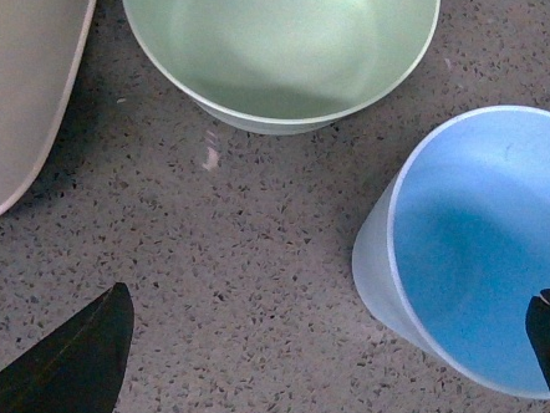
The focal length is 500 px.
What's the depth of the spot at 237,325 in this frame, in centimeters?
19.7 cm or so.
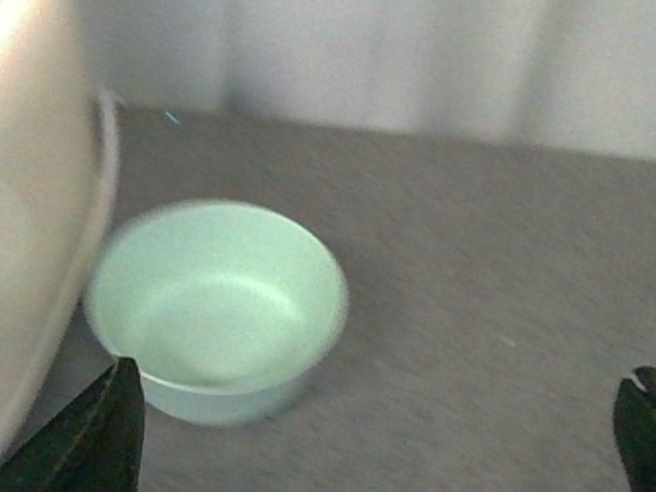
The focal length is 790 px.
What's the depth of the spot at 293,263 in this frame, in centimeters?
41.7 cm or so.
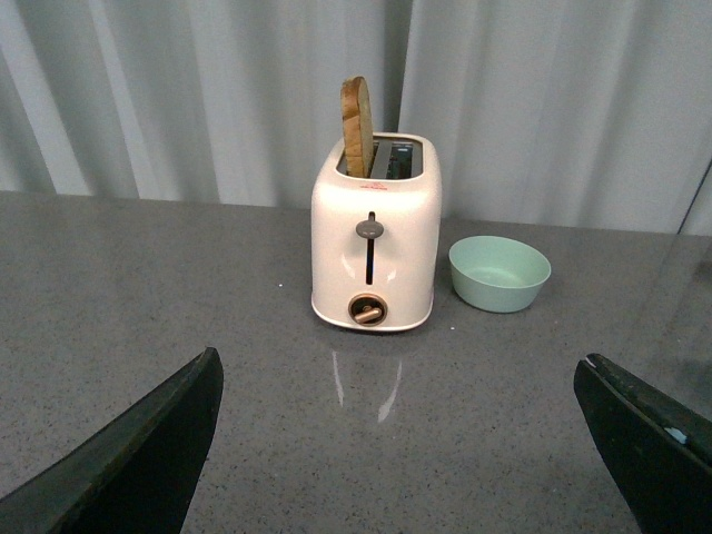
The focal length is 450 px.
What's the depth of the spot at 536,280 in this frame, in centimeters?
53.0 cm or so.
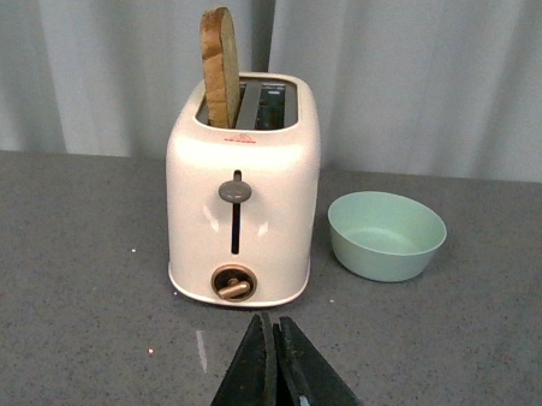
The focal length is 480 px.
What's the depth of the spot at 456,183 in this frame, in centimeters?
71.1 cm or so.
